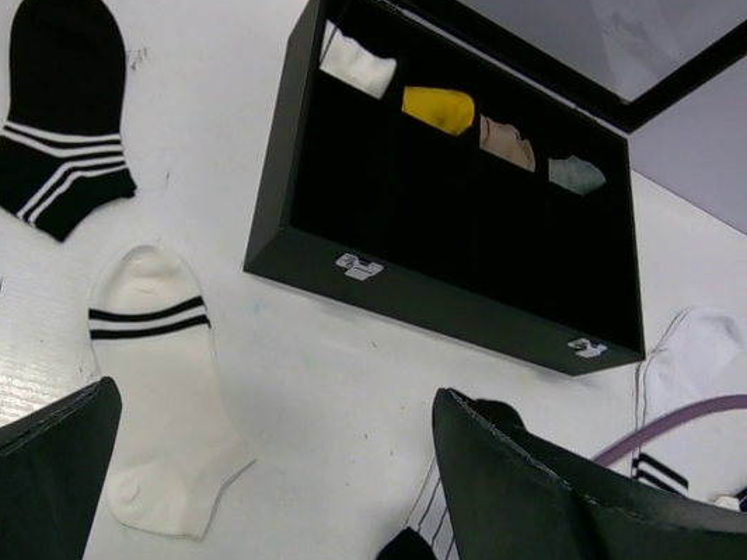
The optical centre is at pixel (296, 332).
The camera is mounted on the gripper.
Give three numbers, x, y, z, in m: the position of the white sock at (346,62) relative to the camera, with axes x forward, y left, z up.
Answer:
0.460, -0.043, 0.228
